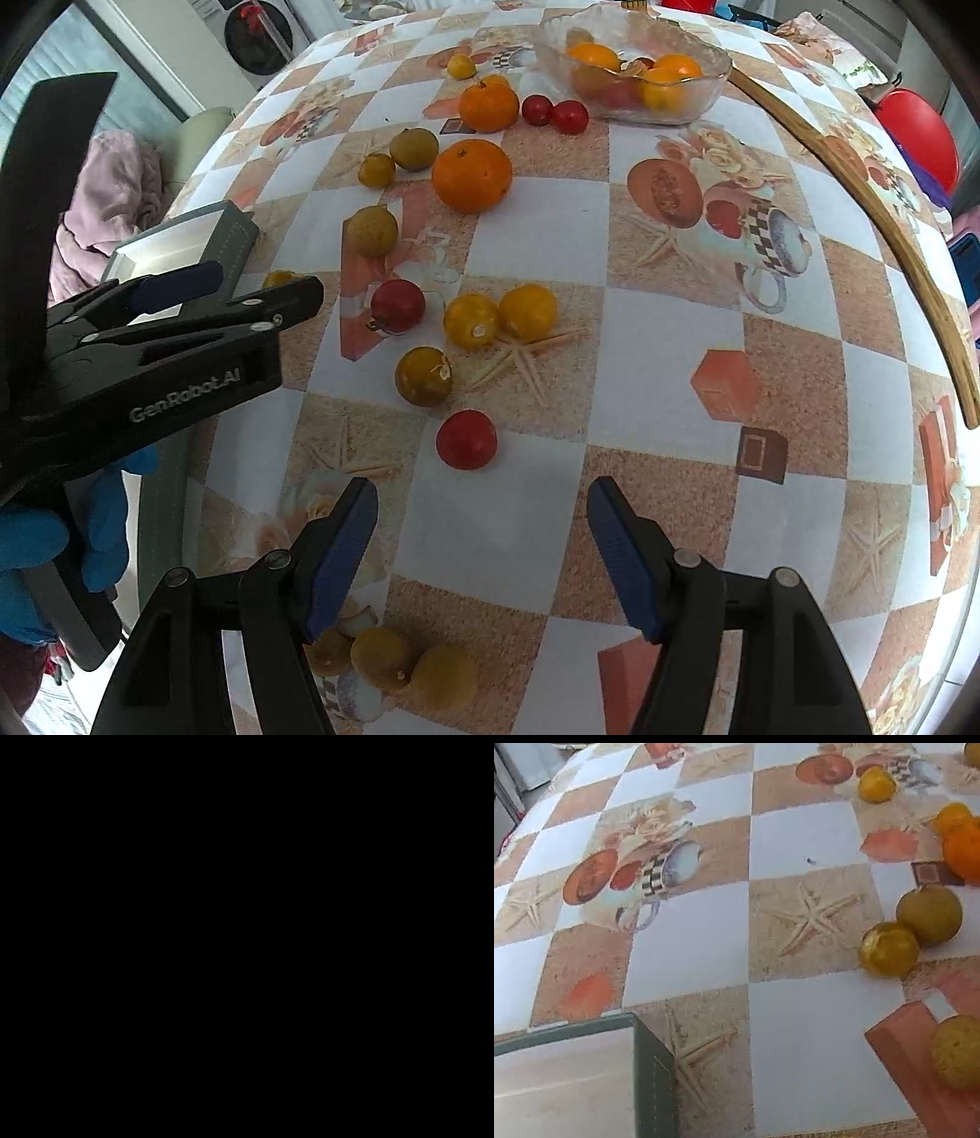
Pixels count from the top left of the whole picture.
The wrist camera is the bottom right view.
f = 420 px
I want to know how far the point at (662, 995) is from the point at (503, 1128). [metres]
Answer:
0.101 m.
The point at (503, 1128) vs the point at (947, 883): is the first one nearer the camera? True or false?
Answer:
True.
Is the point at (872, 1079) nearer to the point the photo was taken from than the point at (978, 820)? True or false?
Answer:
True.
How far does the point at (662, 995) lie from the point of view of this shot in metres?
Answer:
0.188 m.
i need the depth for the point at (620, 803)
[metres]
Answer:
0.330 m.
